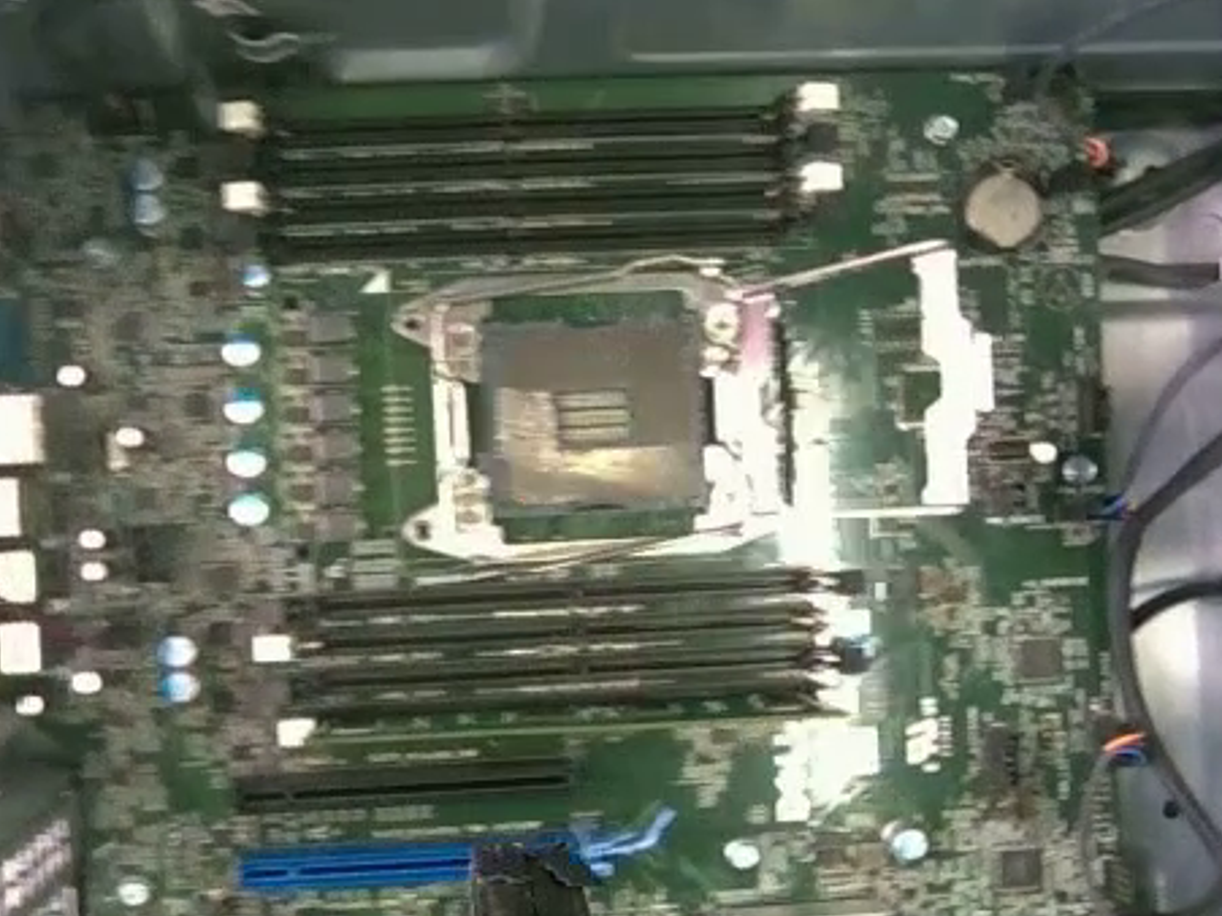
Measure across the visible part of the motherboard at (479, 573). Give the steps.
Real size ~ 28.6 cm
Edge pixels: (36, 580), (1098, 564)
Size in the image = sqrt((1098 - 36)**2 + (580 - 564)**2) = 1062 px
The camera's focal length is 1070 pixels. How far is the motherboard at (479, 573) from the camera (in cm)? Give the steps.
Depth = focal length * real size / size in the image = 1070 * 28.6 / 1062 = 28.8 cm
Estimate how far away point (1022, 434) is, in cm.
29.1
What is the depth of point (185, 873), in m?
0.285
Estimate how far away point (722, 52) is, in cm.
27.6
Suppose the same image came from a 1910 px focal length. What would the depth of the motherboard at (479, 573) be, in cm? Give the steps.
Depth = focal length * real size / size in the image = 1910 * 28.6 / 1062 = 51.4 cm
